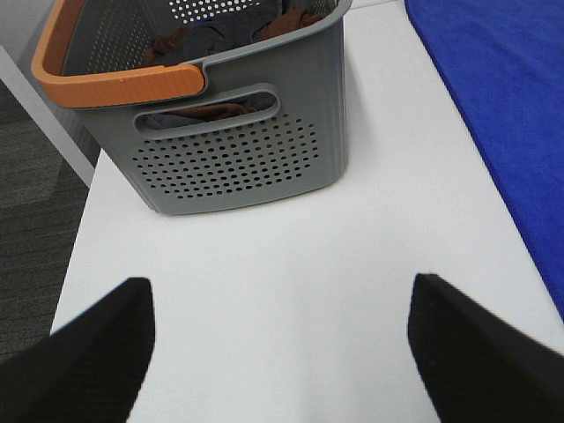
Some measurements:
Q1. From the camera's point of view, is point 551,24 more than 40 in away? Format: JSON
A1. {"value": false}

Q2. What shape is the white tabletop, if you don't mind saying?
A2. Flat with straight edges

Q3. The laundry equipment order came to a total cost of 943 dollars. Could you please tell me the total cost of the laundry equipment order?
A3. The total cost of the order was 943 dollars.

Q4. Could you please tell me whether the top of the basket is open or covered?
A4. Open at the top

Q5. Please compute the straight-line distance between point 314,73 and point 240,269. (in inches) Format: JSON
A5. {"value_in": 7.7}

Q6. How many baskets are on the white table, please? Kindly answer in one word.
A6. One

